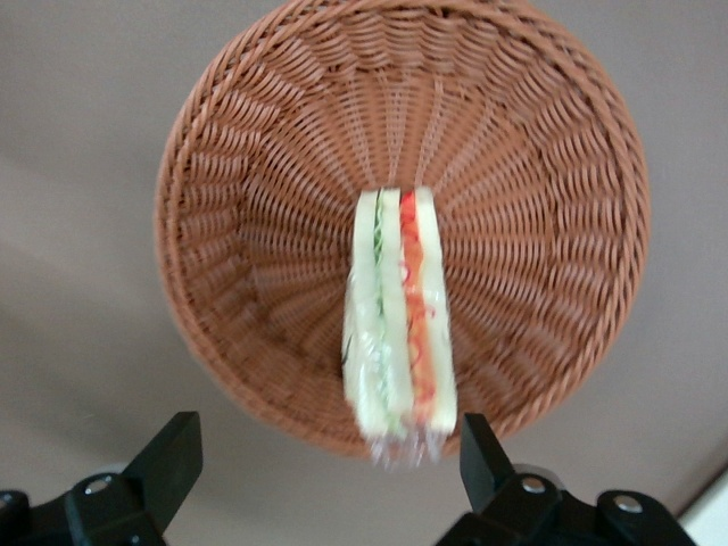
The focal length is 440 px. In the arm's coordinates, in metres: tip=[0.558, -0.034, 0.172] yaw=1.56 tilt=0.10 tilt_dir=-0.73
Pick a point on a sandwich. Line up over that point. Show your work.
Sandwich: at (400, 331)
Where the gripper would land: (352, 346)
Error right in the image ≈ 0.026 m
Error up in the image ≈ 0.008 m
Image right, in the arm's axes = (cos(yaw), sin(yaw)) = (cos(1.56), sin(1.56)) = (0.011, 1.000)
Image up, in the arm's axes = (-sin(yaw), cos(yaw)) = (-1.000, 0.011)
Move = error right · image right + error up · image up = 0.026 · (0.011, 1.000) + 0.008 · (-1.000, 0.011) = (-0.008, 0.026) m
New position = tip + move = (0.558, -0.034) + (-0.008, 0.026) = (0.550, -0.008) m
Length of the move = √((-0.008)² + 0.026²) = 0.027 m
Lined up to begin with (within 0.02 m)? 0.027 ≥ 0.02, so no
